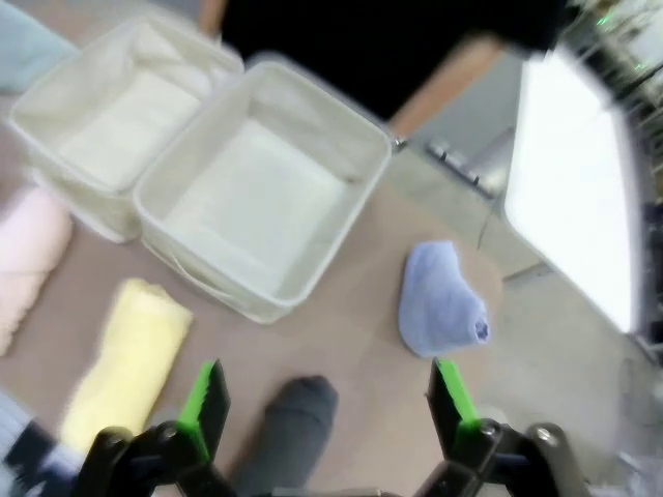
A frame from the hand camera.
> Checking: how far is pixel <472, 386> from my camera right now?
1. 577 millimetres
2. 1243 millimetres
1
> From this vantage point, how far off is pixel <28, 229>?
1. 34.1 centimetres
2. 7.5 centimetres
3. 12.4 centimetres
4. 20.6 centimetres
1
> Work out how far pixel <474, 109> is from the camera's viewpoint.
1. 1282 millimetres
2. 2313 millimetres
2
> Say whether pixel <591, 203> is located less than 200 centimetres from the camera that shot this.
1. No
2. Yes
2
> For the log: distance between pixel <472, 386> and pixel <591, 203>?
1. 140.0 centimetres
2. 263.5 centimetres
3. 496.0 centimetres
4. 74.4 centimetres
4
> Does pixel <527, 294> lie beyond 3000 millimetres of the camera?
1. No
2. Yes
1
